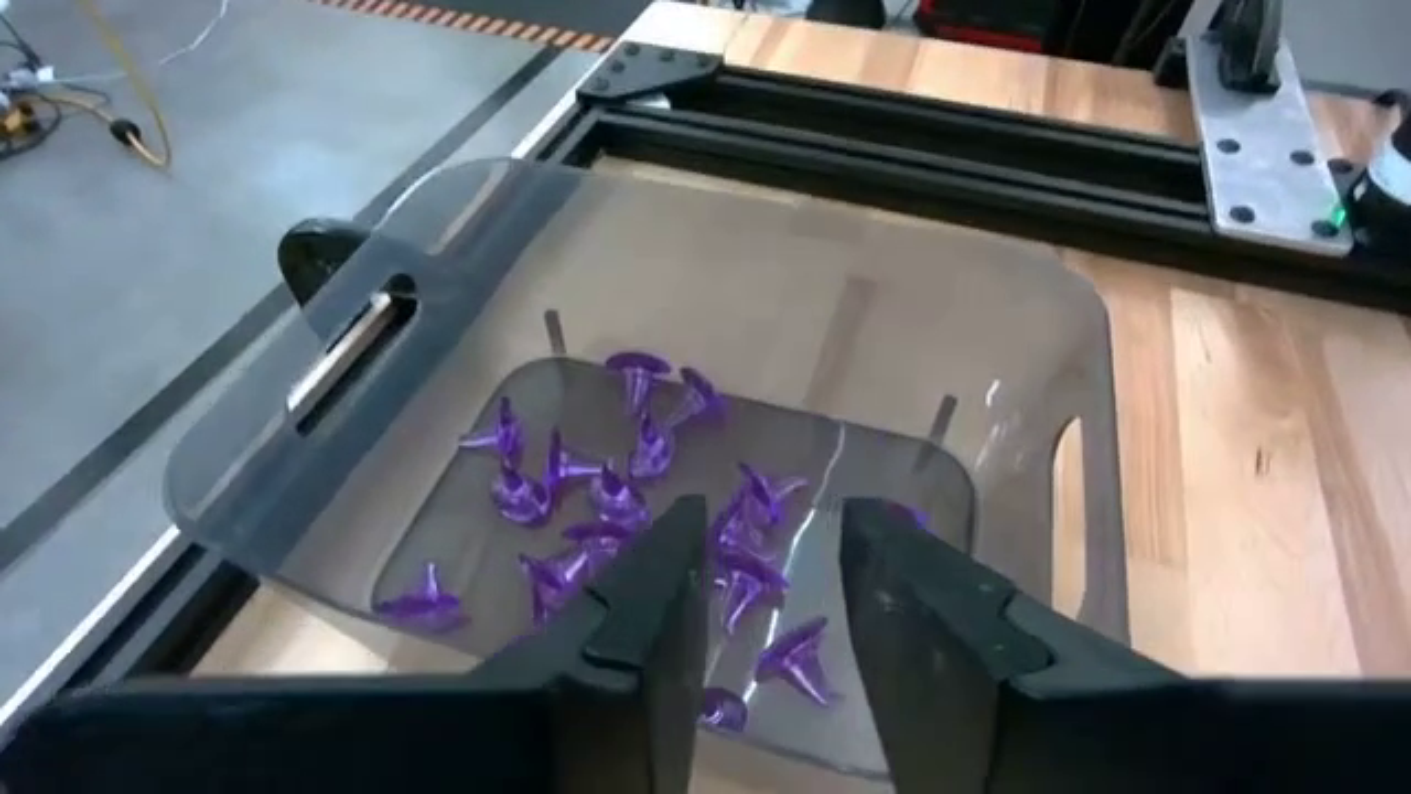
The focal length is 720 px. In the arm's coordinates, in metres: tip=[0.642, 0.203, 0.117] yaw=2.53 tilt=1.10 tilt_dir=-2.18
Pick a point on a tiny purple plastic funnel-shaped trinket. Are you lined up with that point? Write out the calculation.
Tiny purple plastic funnel-shaped trinket: pixel (790, 662)
Going straight down, the gripper lands at: (758, 739)
Gap right in the image ~ 0.010 m
Gap up in the image ~ 0.023 m
Image right, in the arm's axes = (cos(yaw), sin(yaw)) = (cos(2.53), sin(2.53)) = (-0.819, 0.574)
Image up, in the arm's axes = (-sin(yaw), cos(yaw)) = (-0.574, -0.819)
Move = gap right * image right + gap up * image up = 0.010 * (-0.819, 0.574) + 0.023 * (-0.574, -0.819) = (-0.021, -0.013) m
Target = tip + move = (0.642, 0.203) + (-0.021, -0.013) = (0.621, 0.190) m
Distance to move = sqrt((-0.021)**2 + (-0.013)**2) = 0.025 m
Lined up (within 0.02 m)? 0.025 >= 0.02, so no
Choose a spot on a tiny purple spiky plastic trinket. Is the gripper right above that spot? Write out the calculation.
Tiny purple spiky plastic trinket: pixel (501, 437)
Going straight down, the gripper lands at: (758, 739)
Gap right in the image ~ -0.085 m
Gap up in the image ~ 0.098 m
Image right, in the arm's axes = (cos(yaw), sin(yaw)) = (cos(2.53), sin(2.53)) = (-0.819, 0.574)
Image up, in the arm's axes = (-sin(yaw), cos(yaw)) = (-0.574, -0.819)
Move = gap right * image right + gap up * image up = -0.085 * (-0.819, 0.574) + 0.098 * (-0.574, -0.819) = (0.013, -0.129) m
Target = tip + move = (0.642, 0.203) + (0.013, -0.129) = (0.655, 0.074) m
Distance to move = sqrt(0.013**2 + (-0.129)**2) = 0.130 m
Lined up (within 0.02 m)? 0.130 >= 0.02, so no
